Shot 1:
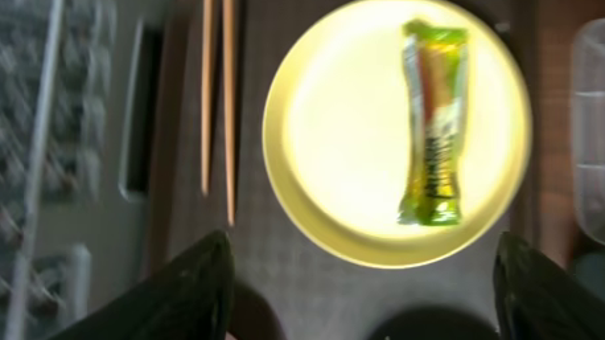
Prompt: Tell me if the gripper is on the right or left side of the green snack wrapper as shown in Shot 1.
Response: left

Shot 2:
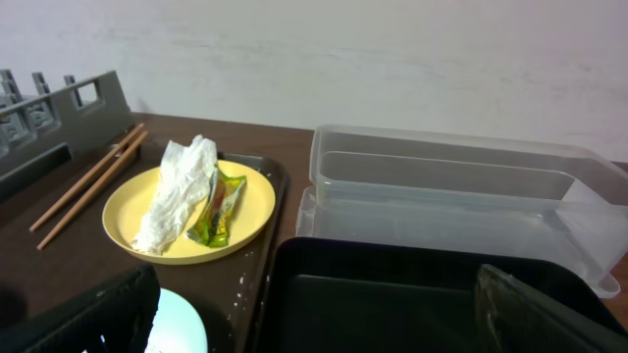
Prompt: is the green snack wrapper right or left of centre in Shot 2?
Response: left

